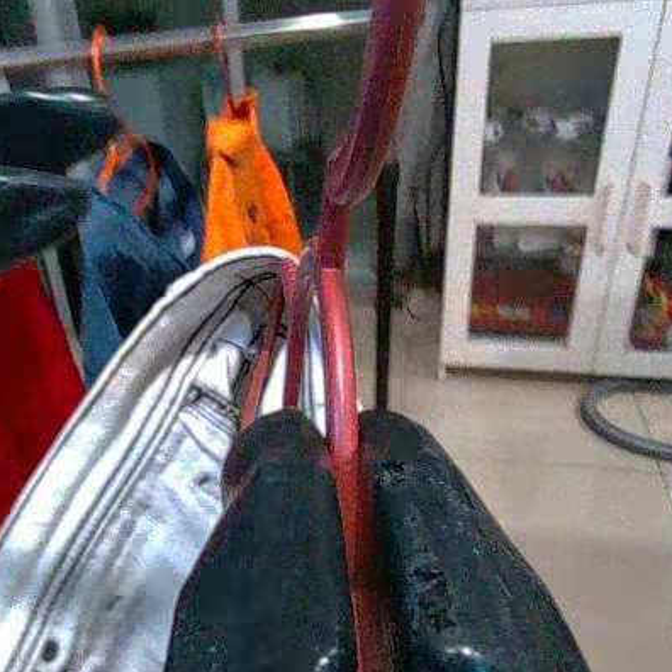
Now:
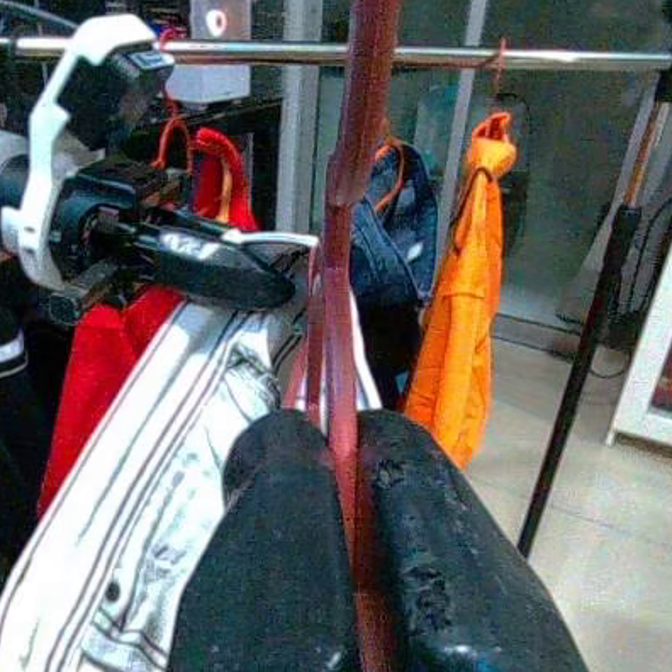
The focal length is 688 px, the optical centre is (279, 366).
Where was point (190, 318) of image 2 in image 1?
moved
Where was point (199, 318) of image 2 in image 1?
moved
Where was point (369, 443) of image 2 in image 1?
on the gripper
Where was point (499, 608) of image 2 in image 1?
on the gripper
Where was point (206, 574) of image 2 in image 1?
on the gripper
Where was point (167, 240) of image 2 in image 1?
moved
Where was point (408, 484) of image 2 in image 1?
on the gripper
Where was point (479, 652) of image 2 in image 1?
on the gripper
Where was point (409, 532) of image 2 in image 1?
on the gripper
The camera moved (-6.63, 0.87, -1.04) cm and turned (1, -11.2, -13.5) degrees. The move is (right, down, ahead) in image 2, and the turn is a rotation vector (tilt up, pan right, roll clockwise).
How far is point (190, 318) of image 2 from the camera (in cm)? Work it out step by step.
In image 1: it moved, so can't triangulate
Depth by eye ≈ 28.4 cm
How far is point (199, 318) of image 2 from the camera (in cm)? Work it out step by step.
In image 1: it moved, so can't triangulate
Depth by eye ≈ 28.4 cm
